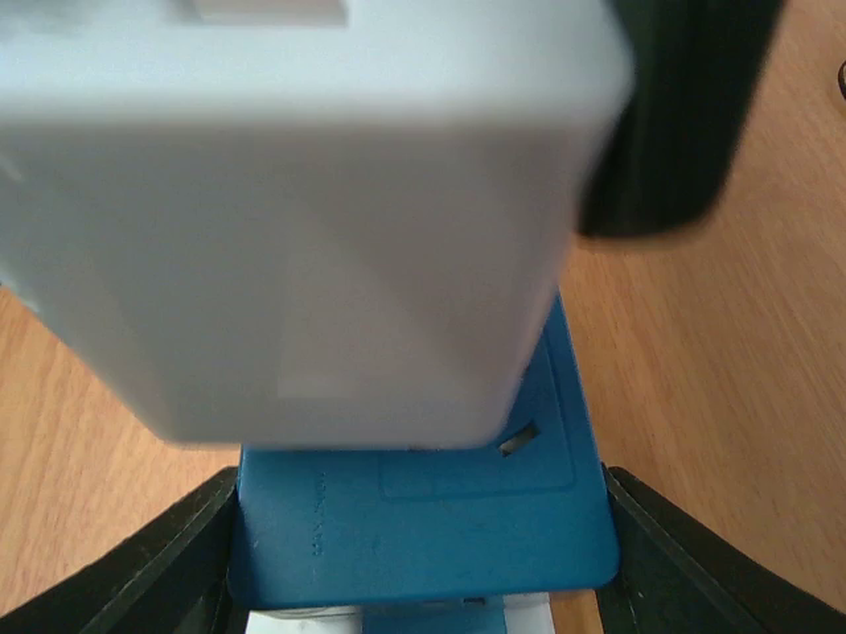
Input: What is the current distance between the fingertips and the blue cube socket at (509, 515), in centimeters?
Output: 2 cm
